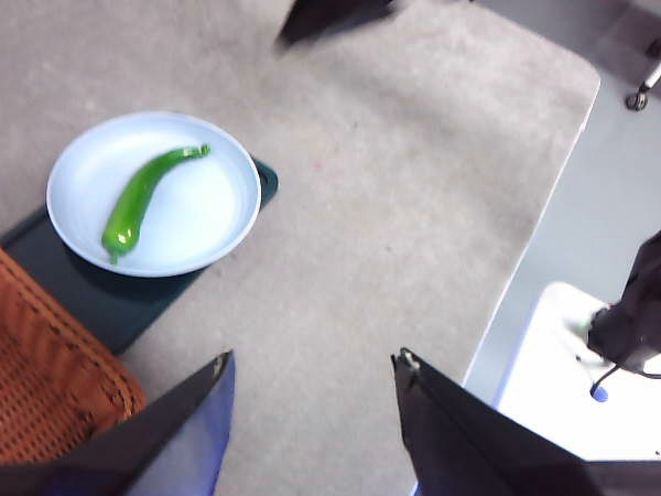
Tell me whether the basket at [40, 386] sits left of the fingers.
Answer: Yes.
What is the forward (approach-axis) distance from the jaw tips to the basket at [40, 386]? Give it in millimeters. No need to be exact.
Answer: 227 mm.
Along the approach axis only, how far from the fingertips to the dark green tray at [116, 305]? Give it in millimeters. No need to be exact.
Answer: 298 mm.
Could you estimate how far the pepper at [121, 234] is from the fingertips of the gripper? Give it in millimeters. No need to be exact.
Answer: 386 mm.
Lateral offset, tool tip to the dark green tray at [116, 305]? Give it in millimeters. No need to be exact.
Answer: Left by 182 mm.
